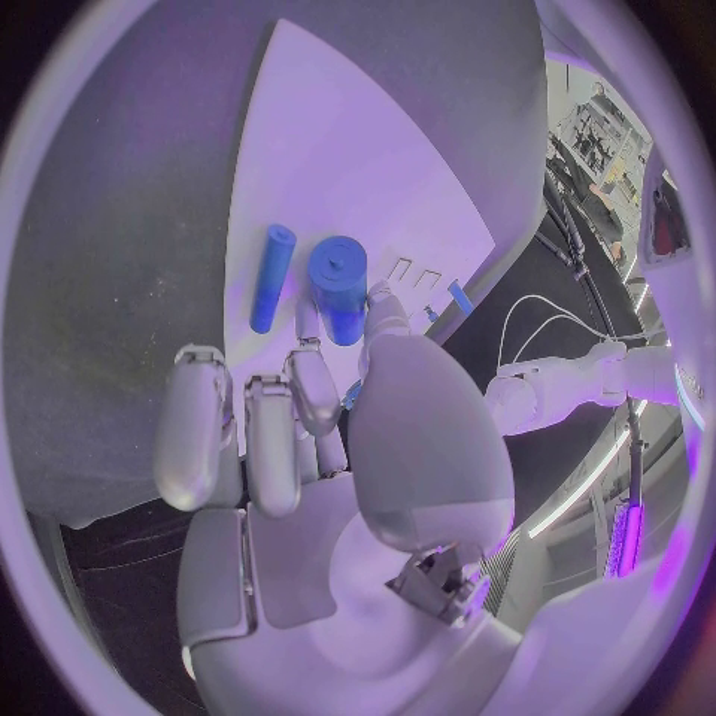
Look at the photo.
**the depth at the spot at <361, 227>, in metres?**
~0.116 m

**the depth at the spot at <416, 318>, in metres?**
~0.279 m

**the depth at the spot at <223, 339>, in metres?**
~0.118 m

